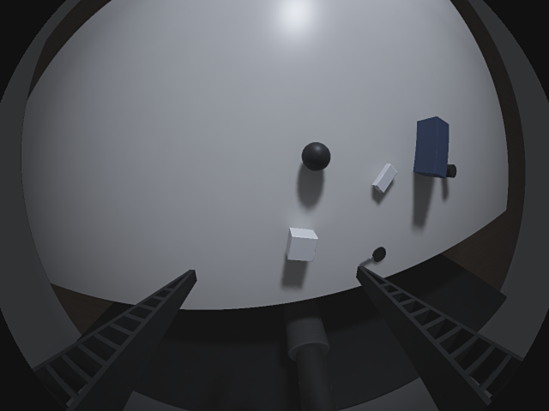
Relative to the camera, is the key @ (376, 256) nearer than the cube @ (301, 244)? No
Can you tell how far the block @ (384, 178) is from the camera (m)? 0.227 metres
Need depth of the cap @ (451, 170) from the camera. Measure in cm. 21.0 centimetres
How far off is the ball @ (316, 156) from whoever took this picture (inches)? 7.8 inches
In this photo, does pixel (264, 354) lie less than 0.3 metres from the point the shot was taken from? No
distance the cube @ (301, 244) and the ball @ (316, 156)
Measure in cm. 10.8 centimetres
